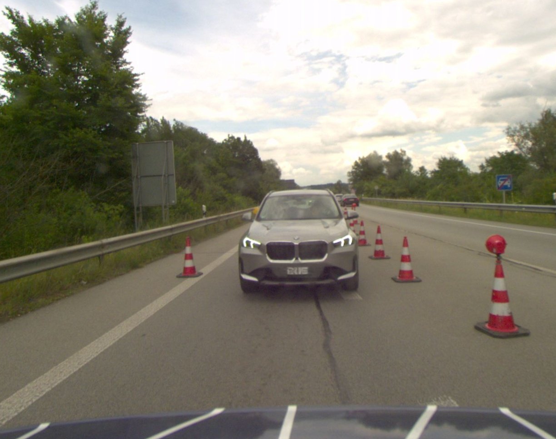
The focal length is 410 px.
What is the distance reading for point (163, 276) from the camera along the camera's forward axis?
897 cm

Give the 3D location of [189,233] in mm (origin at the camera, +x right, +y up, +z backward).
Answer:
(-2971, -464, -14133)

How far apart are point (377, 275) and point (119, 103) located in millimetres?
10942

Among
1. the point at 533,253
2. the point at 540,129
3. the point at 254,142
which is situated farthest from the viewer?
the point at 254,142

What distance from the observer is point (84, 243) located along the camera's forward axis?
11706 mm

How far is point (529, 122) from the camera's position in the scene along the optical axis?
4336cm

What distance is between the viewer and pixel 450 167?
60.8m

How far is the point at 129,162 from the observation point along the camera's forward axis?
16.0 meters

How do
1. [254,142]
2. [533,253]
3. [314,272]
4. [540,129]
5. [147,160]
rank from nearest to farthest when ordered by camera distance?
[314,272]
[533,253]
[147,160]
[540,129]
[254,142]

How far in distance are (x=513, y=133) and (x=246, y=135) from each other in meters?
31.6

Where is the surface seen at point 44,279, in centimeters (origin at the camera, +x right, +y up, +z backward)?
(-369, -94, -677)

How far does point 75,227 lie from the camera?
12.6 m

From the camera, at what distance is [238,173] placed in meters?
47.6

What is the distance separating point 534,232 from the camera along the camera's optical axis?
1438 centimetres

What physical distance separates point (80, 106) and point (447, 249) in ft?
43.8

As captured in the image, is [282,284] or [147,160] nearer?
[282,284]

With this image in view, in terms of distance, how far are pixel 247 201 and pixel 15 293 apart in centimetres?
3561

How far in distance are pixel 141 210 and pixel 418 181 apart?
5895 centimetres

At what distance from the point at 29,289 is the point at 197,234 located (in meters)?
8.79

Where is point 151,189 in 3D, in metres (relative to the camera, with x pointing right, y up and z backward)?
(-4.76, 1.16, -15.83)

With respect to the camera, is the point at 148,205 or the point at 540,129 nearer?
the point at 148,205

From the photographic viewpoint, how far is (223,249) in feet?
42.6
